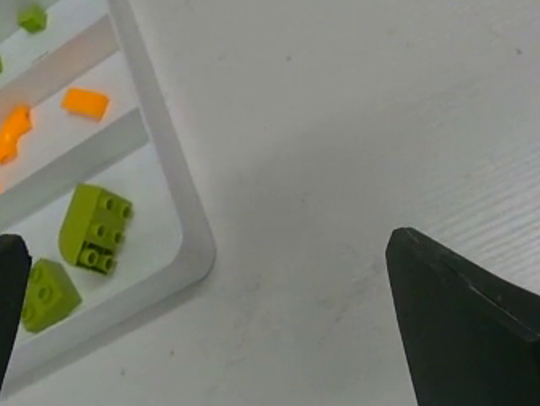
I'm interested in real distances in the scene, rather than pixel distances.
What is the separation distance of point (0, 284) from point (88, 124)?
0.984ft

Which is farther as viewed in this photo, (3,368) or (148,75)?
(148,75)

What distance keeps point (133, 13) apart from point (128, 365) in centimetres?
23.7

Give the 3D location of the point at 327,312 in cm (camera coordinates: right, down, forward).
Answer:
(2.8, 5.4, 31.8)

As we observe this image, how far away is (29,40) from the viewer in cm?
46.5

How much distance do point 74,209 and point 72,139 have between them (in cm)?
7.9

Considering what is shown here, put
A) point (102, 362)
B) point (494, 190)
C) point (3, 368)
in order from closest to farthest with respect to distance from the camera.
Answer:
point (3, 368), point (494, 190), point (102, 362)

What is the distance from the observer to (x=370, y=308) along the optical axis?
1.019 feet

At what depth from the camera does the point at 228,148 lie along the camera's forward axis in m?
0.368

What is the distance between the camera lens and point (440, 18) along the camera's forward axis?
34.0 centimetres

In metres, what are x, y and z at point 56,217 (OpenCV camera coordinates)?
(-0.139, 0.009, 0.402)

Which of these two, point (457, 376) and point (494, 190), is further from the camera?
point (494, 190)

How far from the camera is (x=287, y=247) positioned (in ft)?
1.102

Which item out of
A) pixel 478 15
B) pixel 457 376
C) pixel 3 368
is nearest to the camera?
pixel 457 376

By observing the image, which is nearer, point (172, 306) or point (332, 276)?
point (332, 276)

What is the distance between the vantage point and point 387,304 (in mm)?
308

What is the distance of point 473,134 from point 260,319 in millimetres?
142

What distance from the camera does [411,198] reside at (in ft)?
1.044

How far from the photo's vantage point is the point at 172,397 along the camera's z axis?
0.338 metres

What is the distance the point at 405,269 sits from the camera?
13.8 cm

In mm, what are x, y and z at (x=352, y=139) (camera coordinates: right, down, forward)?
(44, -34, 339)

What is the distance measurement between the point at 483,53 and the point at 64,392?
29.8 cm

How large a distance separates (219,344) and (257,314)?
0.087ft
